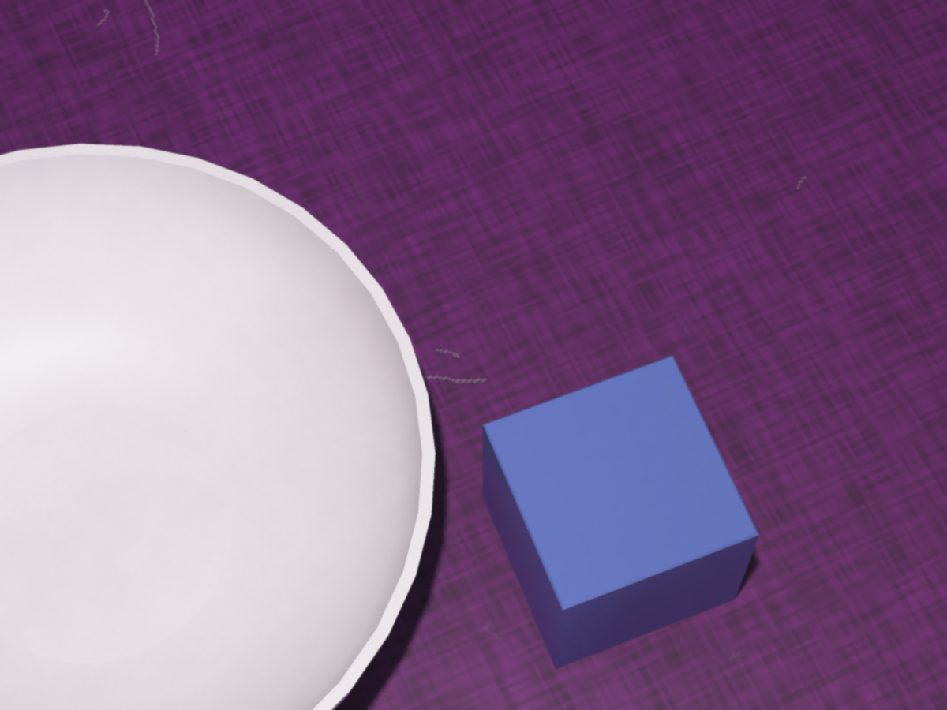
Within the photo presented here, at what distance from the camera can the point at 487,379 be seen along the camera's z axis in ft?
1.747

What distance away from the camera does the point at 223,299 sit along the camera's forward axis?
1.719 ft

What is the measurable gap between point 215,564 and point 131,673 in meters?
0.034

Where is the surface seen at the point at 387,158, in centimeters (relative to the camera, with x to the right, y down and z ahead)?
(-2.4, -5.5, 56.1)

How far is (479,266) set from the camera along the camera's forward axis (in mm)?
547

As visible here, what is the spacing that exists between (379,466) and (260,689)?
0.201 ft

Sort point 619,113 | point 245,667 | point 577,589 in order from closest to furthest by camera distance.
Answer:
point 577,589
point 245,667
point 619,113

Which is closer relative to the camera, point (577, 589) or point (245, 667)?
point (577, 589)

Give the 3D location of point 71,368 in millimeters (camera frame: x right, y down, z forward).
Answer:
(-106, 4, 529)

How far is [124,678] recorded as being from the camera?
19.46 inches

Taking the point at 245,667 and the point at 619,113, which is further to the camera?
the point at 619,113

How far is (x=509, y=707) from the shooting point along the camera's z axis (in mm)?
496

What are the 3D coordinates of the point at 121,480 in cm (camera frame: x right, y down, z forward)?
(-9.1, 3.2, 51.7)

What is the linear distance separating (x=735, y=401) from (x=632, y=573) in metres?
0.087

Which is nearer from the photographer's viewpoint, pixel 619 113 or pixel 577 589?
pixel 577 589

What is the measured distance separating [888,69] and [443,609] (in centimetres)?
20.4

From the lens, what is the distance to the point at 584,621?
0.471 m

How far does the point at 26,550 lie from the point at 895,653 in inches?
8.65

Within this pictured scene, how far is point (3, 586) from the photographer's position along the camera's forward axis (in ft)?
1.656

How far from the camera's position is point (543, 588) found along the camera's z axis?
47.2cm

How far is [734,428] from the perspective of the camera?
526 mm

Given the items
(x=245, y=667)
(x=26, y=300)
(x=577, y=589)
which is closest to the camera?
(x=577, y=589)

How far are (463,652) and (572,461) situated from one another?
0.064m
